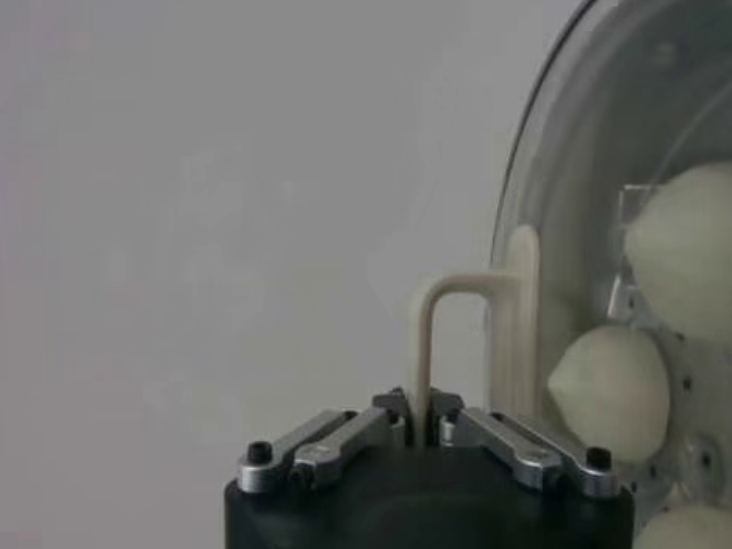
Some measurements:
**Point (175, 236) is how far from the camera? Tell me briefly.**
Close to 51.4 centimeters.

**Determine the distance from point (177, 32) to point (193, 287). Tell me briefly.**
They're about 24.2 centimeters apart.

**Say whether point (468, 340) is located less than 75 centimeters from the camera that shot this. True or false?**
True

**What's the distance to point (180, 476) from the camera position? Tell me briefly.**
About 55.7 centimeters.

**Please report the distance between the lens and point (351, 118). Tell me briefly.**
50.2 centimeters or so.

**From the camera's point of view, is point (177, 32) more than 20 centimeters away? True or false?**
True

